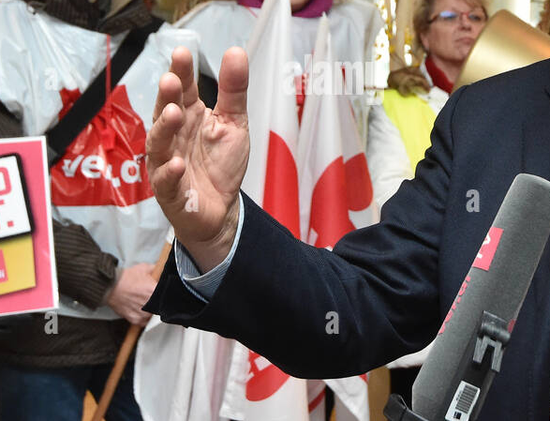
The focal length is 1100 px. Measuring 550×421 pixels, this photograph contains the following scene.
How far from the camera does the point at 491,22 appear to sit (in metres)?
2.53

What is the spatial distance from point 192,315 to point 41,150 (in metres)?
1.14

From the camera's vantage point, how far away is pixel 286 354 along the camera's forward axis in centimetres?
119

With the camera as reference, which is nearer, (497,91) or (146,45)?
(497,91)

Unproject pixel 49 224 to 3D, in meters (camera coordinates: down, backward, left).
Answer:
(0.03, -2.17, 0.44)

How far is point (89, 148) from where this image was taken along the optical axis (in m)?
2.42

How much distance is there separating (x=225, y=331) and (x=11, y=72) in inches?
55.6

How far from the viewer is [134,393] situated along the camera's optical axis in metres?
2.57

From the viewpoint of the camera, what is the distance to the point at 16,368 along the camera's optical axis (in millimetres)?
2430

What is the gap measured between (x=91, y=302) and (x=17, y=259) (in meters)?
0.27

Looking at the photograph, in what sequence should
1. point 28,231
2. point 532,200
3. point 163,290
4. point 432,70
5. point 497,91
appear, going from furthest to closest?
point 432,70, point 28,231, point 497,91, point 163,290, point 532,200

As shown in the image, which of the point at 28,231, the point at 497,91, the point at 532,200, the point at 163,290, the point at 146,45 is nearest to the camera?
the point at 532,200

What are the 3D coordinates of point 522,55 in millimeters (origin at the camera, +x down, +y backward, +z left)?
(-348, -2448, -558)

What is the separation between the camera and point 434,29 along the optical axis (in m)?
3.44

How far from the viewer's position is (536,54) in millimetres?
2460

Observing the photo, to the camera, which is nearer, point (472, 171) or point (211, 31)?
point (472, 171)

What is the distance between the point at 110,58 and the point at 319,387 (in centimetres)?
90

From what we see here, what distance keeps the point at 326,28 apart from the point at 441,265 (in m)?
1.49

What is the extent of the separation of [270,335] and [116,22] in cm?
152

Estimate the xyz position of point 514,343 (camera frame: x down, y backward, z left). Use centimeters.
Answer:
(15, -121, -26)

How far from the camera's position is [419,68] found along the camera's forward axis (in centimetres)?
340

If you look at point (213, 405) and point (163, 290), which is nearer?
point (163, 290)

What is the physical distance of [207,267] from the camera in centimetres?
112
